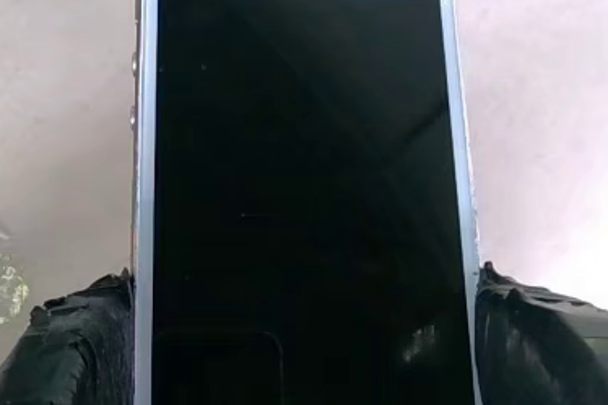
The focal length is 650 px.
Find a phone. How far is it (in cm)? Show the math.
Position in the image: (304, 236)
Opposite edges: (134, 274), (477, 274)
Size in pixels = 477 − 134 = 343 px
Real size ≈ 5.3 cm
Distance from the camera = focal length × real size / size in pixels = 650 × 5.3 / 343 = 10.0 cm
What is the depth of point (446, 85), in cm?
10.9
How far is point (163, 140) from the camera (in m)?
0.102
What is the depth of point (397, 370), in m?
0.095
